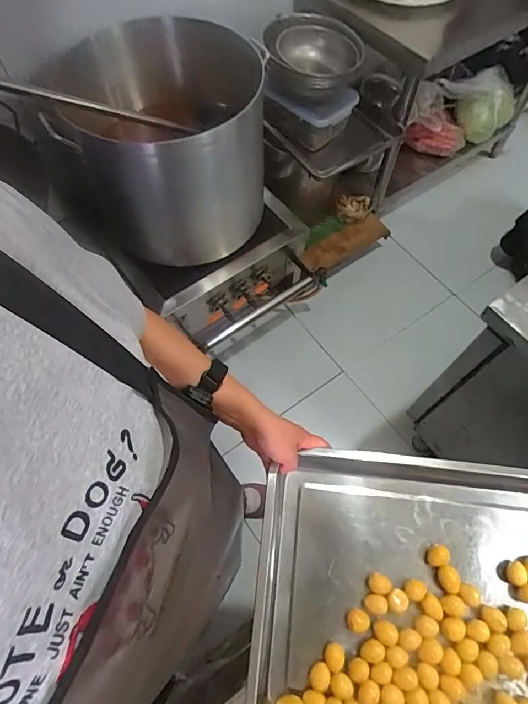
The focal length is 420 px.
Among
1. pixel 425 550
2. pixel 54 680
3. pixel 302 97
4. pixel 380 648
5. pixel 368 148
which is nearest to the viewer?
pixel 54 680

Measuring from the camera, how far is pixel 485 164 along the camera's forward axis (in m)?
2.087

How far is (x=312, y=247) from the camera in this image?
1.676m

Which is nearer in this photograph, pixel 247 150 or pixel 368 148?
pixel 247 150

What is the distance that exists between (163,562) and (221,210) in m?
1.150

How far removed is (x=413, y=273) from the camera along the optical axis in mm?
1826

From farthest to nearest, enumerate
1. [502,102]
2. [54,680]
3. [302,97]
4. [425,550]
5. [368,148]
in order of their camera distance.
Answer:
1. [502,102]
2. [368,148]
3. [302,97]
4. [425,550]
5. [54,680]

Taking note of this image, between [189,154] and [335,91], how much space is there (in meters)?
0.490

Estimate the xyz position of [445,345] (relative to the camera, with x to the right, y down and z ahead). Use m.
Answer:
(0.750, -0.028, 1.734)

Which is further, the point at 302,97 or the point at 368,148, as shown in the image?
the point at 368,148

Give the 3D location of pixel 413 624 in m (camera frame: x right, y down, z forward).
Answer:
(0.193, 0.352, 0.543)

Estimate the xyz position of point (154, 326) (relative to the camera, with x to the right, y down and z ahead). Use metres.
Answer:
(-0.131, -0.030, 0.502)

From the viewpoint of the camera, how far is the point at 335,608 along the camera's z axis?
1.837ft

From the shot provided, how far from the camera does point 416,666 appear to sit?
52.3 centimetres

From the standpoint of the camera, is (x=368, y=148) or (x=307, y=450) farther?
(x=368, y=148)

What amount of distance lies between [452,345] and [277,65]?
1.203m

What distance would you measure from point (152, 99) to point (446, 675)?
1.487 m

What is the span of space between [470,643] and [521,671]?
0.212ft

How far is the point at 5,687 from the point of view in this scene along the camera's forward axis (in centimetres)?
20.7

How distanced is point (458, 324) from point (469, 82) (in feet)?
3.371

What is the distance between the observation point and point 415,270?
1824 mm

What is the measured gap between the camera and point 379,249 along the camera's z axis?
1842 mm

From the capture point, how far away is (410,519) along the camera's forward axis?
1.980 feet
